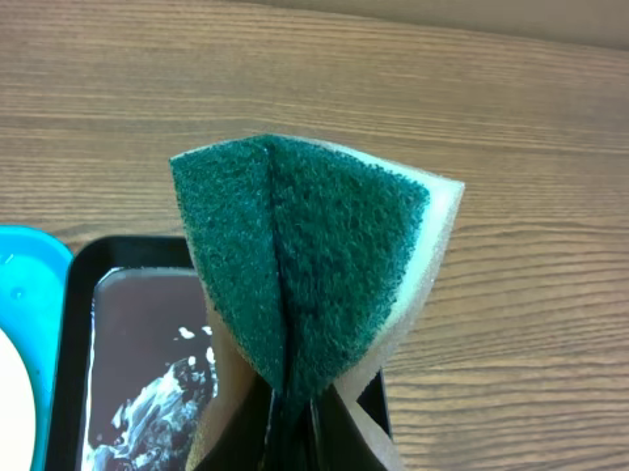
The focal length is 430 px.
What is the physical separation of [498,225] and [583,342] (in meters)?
0.12

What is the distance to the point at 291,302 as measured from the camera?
80mm

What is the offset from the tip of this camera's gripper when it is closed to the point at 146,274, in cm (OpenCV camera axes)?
(-11.0, -0.8, 19.2)

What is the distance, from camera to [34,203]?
28.9 cm

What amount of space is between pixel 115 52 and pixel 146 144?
100mm

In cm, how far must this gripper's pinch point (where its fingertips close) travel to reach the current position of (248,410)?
2.5

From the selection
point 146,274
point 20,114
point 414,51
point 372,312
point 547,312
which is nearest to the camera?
point 372,312

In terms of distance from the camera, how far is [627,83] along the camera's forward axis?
54.3 cm

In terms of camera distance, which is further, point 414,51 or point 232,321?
point 414,51

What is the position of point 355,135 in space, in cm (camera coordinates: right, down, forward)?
(3.7, -9.2, 39.1)

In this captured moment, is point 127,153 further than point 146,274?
Yes

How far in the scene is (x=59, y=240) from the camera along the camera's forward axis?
26.7 centimetres

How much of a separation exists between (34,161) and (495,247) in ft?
1.24

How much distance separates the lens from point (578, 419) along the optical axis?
13.07 inches

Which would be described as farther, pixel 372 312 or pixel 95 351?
pixel 95 351

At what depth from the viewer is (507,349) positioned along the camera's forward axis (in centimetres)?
34.1

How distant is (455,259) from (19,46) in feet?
1.33

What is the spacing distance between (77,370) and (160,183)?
14.5cm

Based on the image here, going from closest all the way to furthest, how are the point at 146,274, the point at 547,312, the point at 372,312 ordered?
the point at 372,312
the point at 146,274
the point at 547,312

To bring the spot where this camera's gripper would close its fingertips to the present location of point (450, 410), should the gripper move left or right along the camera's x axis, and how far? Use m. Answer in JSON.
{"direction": "right", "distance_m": 0.102}

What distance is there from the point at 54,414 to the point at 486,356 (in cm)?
29.4

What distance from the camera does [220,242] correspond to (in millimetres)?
79

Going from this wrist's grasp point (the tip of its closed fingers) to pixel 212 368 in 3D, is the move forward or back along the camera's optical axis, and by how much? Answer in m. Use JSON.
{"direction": "forward", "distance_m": 0.180}

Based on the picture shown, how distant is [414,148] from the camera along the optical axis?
1.325 feet

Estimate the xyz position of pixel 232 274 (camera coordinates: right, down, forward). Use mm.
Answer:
(-15, 7, 79)

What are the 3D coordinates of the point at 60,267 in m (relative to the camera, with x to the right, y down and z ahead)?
(-0.166, 0.021, 0.267)

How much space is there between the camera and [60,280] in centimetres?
26.8
